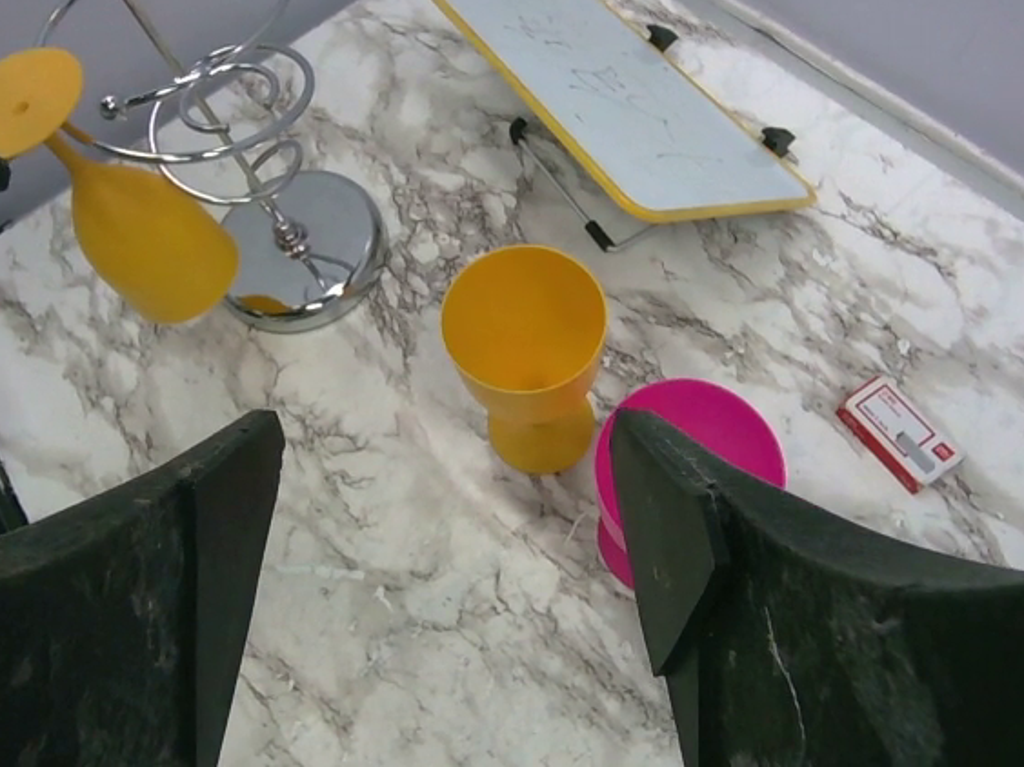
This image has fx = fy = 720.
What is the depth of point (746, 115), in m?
0.600
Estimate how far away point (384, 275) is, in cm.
57.5
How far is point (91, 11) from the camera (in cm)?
61.4
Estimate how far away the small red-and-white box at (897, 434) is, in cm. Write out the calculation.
Real size ~ 3.9 cm
Edges: (877, 455), (920, 413)
Size in the image = sqrt((920 - 877)**2 + (455 - 413)**2) = 60 px
Depth = focal length * real size / size in the image = 720 * 3.9 / 60 = 46.8 cm
